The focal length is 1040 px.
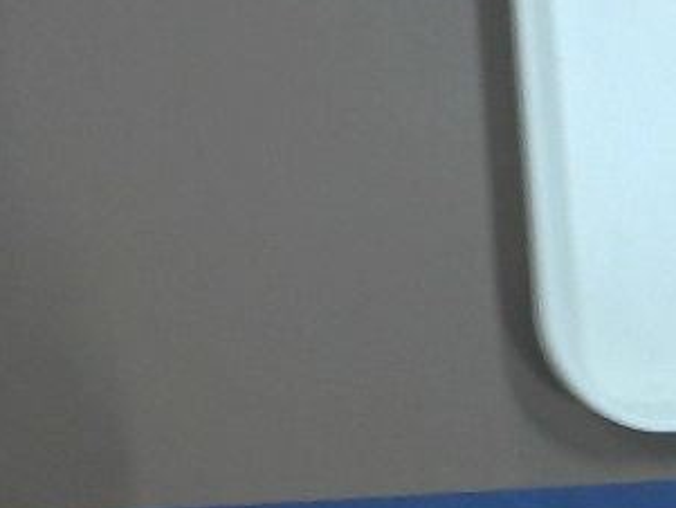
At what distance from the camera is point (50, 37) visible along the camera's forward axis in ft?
0.969

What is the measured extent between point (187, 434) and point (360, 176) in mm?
88

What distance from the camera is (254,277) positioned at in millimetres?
291

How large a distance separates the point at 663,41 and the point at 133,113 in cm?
16.3

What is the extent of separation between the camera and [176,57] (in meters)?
0.301

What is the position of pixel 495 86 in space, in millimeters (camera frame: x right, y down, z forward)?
(46, -49, 313)

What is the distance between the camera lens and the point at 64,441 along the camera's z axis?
27.3cm

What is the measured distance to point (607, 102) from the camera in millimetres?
320

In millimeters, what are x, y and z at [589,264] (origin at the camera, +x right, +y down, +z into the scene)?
(72, 3, 307)

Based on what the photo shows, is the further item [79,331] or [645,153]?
[645,153]

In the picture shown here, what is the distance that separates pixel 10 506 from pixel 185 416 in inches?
2.01

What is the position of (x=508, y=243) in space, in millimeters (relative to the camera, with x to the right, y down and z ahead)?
(49, -3, 304)

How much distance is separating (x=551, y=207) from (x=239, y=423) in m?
0.109

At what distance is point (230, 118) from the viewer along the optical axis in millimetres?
300

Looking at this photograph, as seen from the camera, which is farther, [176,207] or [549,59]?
[549,59]

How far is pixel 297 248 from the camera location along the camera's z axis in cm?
29.5

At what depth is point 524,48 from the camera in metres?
0.315

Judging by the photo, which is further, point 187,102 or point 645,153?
point 645,153

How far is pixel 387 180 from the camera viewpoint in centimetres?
30.3

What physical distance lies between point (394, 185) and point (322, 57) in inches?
1.71

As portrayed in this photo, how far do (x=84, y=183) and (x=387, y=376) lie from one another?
100 millimetres
